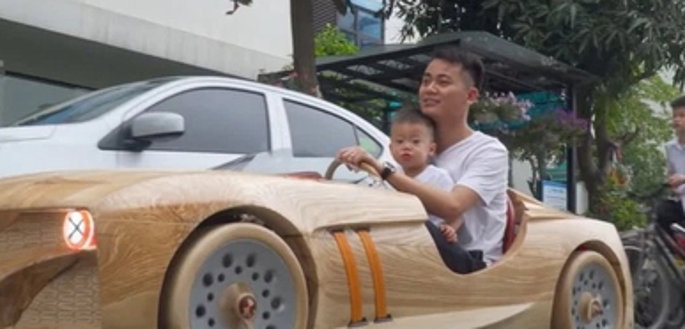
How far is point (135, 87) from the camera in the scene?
264 inches

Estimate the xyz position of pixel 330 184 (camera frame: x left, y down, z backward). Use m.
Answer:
(0.05, 0.07, -4.36)

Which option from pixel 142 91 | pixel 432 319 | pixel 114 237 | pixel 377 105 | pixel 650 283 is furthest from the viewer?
pixel 377 105

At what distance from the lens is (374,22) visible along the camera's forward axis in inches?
1103

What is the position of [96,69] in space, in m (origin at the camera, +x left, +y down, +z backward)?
(4.30, -1.66, -21.01)

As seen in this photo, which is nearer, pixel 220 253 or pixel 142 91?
pixel 220 253

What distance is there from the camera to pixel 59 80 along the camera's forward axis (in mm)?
20881

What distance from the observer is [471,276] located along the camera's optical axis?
4743 millimetres

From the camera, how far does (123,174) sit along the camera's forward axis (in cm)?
391

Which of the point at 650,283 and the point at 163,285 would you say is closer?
the point at 163,285

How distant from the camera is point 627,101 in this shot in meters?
21.1

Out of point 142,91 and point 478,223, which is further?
point 142,91

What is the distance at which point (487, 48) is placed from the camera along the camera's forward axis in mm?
13669

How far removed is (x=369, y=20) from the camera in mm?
27895

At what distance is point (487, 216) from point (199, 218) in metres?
1.60

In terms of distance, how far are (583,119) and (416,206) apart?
12.3m

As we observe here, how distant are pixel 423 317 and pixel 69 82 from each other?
1755 cm

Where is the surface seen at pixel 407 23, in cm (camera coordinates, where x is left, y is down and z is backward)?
(-100, -214, -1827)

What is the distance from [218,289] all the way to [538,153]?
12.3 m

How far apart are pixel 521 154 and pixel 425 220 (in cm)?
1224

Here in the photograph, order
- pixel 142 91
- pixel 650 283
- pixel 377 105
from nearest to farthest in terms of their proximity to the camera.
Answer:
1. pixel 142 91
2. pixel 650 283
3. pixel 377 105

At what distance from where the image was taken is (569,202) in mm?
16772

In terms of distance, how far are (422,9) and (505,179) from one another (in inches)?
519
